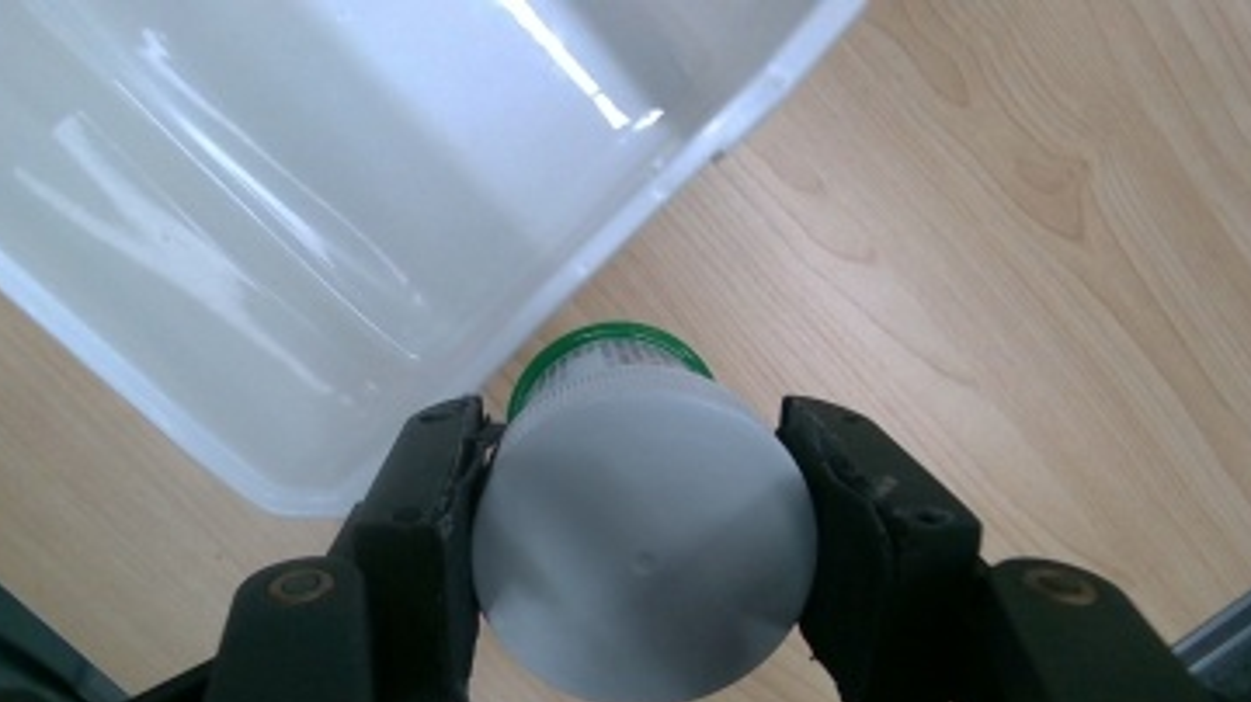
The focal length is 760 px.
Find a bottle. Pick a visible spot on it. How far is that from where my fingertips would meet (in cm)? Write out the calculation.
Where the fingertips would meet: pixel (631, 460), depth ≈ 11.2 cm
Bottle: pixel (637, 523), depth ≈ 8.5 cm
Ahead = object depth - fingertip depth = 8.5 - 11.2 = -2.7 cm
Right of the fingertips ≈ -0.1 cm
Down from the fingertips ≈ 0.5 cm
Distance = √(ahead² + right² + down²) = √((-2.7)² + (-0.1)² + 0.5²) = 2.7 cm
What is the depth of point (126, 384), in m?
0.161
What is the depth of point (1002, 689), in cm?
6.5
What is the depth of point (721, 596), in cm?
8.6
